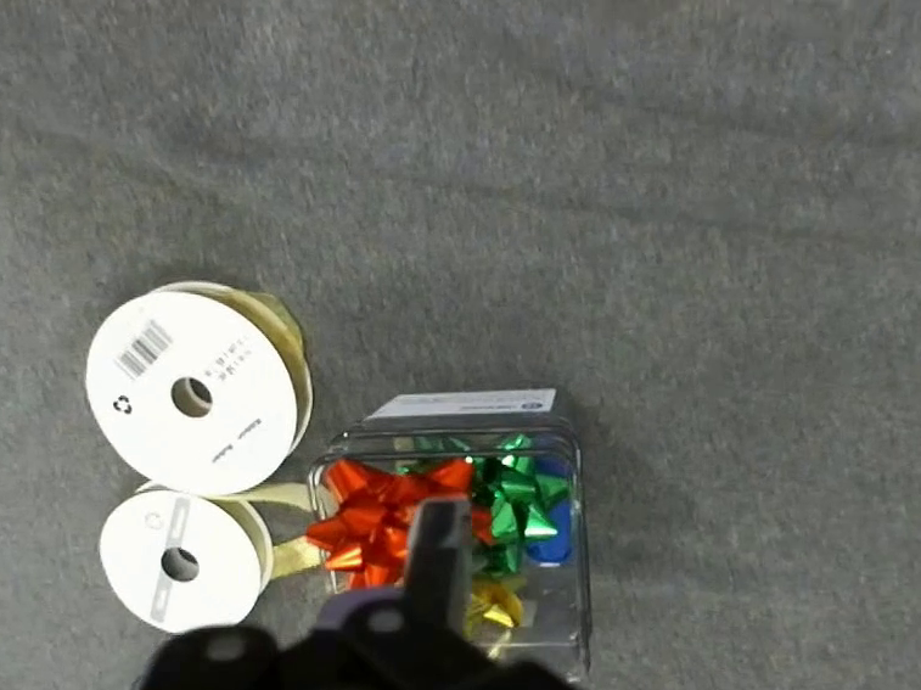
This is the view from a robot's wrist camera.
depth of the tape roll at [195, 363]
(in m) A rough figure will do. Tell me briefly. The distance from the camera to the tape roll at [195, 363] is 0.41 meters.
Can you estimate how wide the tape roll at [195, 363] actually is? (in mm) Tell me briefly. The real-world width of the tape roll at [195, 363] is close to 104 millimeters.
